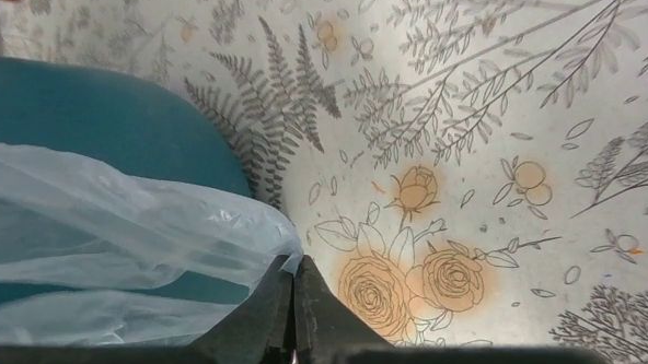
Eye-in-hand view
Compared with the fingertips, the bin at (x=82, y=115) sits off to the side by 0.09 metres left.
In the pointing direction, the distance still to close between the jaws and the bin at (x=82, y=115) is 0.07 metres.
